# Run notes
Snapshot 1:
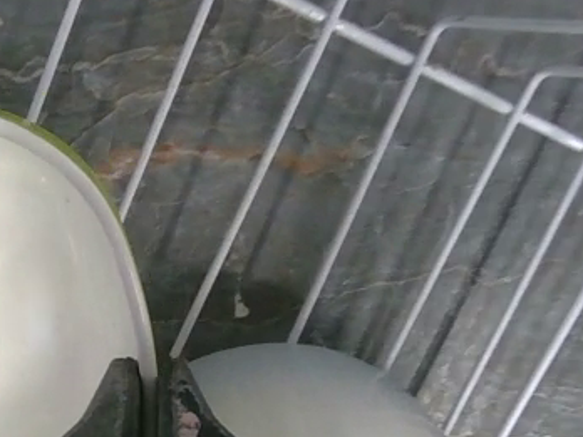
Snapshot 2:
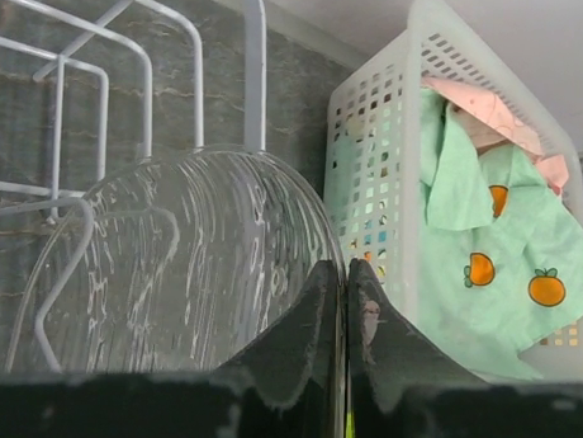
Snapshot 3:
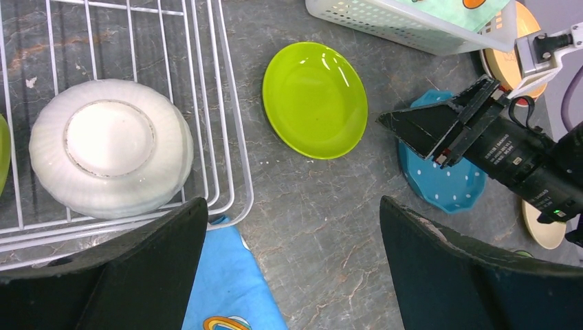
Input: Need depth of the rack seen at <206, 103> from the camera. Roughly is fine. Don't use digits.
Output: thirty-two centimetres
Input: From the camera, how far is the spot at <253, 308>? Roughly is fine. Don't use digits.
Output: thirty centimetres
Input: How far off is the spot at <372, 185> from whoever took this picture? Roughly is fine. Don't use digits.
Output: forty-two centimetres
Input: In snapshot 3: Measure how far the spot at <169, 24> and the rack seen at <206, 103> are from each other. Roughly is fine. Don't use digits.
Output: nine centimetres
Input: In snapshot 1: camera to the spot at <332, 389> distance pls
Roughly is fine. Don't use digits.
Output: eighteen centimetres
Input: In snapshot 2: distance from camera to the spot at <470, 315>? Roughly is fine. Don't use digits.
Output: forty-eight centimetres
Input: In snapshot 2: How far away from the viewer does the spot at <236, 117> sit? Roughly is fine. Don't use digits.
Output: thirty-six centimetres
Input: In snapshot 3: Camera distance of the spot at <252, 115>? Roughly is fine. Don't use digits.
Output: thirty-five centimetres
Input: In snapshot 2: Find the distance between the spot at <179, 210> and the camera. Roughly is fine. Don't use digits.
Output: eighteen centimetres
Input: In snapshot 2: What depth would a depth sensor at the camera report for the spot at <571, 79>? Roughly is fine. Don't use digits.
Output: fifty-six centimetres
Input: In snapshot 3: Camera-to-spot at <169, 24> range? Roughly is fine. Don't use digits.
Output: thirty-two centimetres
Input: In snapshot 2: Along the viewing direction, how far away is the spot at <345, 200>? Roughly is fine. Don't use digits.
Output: thirty-seven centimetres
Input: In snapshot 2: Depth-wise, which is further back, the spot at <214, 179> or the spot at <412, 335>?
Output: the spot at <214, 179>
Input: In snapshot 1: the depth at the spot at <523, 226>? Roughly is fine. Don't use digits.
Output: twenty-six centimetres
